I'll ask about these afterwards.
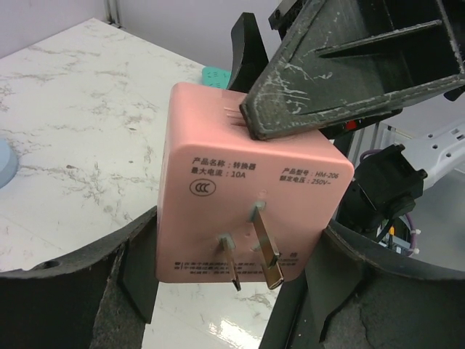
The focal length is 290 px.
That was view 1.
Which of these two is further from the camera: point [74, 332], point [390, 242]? point [390, 242]
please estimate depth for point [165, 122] 56.5 cm
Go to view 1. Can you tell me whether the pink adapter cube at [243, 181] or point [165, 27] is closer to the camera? the pink adapter cube at [243, 181]
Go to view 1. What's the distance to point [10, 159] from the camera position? 42.9 cm
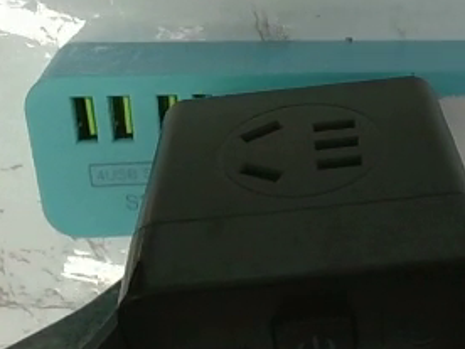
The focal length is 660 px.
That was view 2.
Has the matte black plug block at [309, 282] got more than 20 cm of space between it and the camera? no
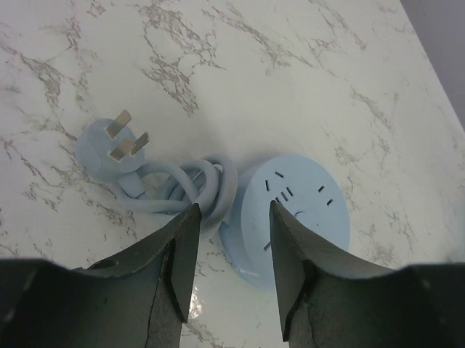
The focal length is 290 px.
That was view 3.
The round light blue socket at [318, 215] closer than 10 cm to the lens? no
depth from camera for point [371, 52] 33.6 cm
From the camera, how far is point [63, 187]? 17.0 cm
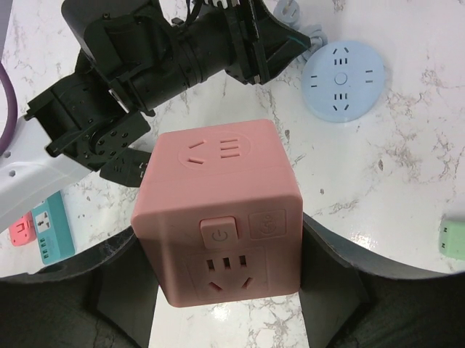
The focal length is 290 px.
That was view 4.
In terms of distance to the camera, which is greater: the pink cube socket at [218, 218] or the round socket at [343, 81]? the round socket
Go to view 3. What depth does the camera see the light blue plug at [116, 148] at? 16.8 cm
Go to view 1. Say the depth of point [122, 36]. 72.6 cm
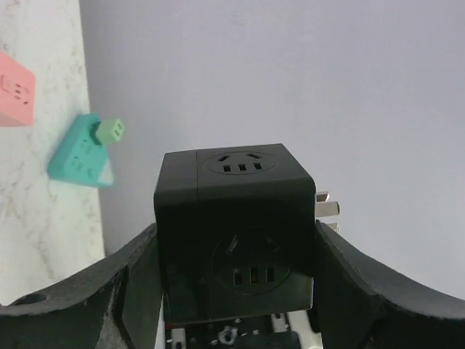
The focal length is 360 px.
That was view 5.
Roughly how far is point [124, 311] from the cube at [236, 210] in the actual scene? 5.1 cm
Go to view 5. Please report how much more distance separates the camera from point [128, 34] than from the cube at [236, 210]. 61.2 cm
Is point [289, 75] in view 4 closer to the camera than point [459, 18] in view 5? yes
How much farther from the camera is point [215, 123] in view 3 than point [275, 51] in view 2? 3.0 cm
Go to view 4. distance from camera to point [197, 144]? 13.0 cm
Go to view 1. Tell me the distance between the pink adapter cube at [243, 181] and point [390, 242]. 48.5 cm
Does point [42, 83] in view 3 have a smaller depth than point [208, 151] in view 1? no
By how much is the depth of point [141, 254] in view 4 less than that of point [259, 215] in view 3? 8.2 cm
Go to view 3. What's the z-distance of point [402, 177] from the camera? 31.3 cm
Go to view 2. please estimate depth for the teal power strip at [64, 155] 18.6 cm
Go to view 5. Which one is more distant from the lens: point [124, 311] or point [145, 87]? point [145, 87]
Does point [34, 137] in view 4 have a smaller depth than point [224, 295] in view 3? no
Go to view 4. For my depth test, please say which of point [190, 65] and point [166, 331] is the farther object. point [166, 331]
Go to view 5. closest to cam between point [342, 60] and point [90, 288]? point [90, 288]
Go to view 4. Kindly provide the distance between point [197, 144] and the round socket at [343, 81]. 29.5 cm
